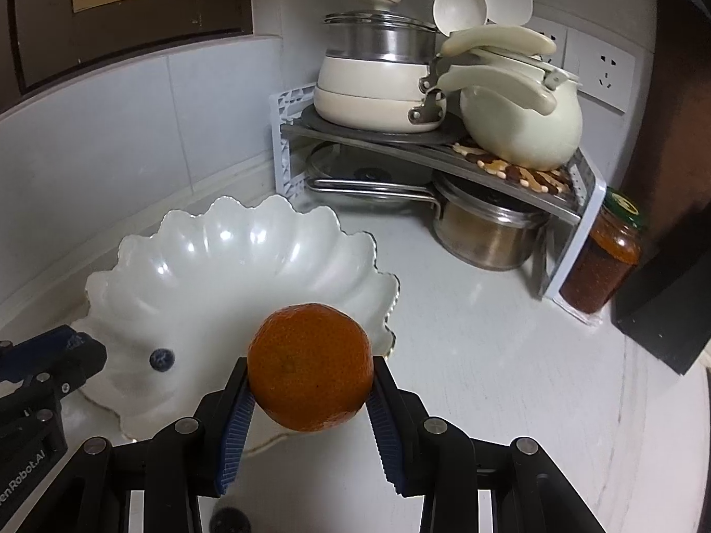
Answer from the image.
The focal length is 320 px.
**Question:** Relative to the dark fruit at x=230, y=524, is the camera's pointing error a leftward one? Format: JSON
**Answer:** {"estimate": "no"}

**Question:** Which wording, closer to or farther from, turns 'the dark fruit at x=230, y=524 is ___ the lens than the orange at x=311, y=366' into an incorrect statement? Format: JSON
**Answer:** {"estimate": "closer to"}

